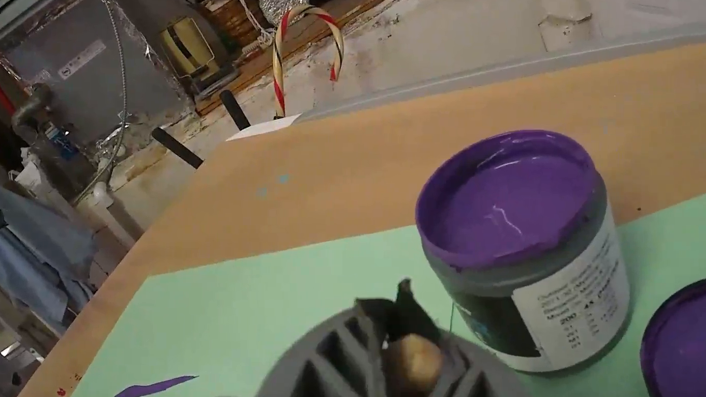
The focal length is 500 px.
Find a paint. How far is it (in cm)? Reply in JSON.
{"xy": [517, 229], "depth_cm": 18.1}
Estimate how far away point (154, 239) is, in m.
0.460
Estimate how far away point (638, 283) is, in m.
0.215
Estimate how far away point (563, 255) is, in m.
0.161
